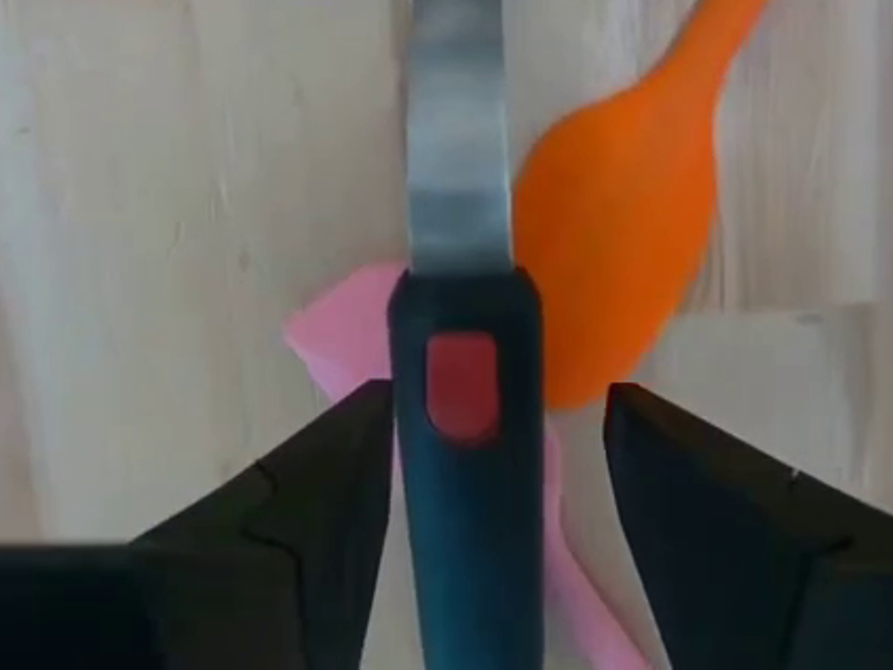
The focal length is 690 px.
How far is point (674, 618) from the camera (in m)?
0.081
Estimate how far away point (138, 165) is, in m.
0.140
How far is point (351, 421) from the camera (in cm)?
8.6
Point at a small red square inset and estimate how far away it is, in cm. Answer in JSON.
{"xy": [463, 385], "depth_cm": 11.3}
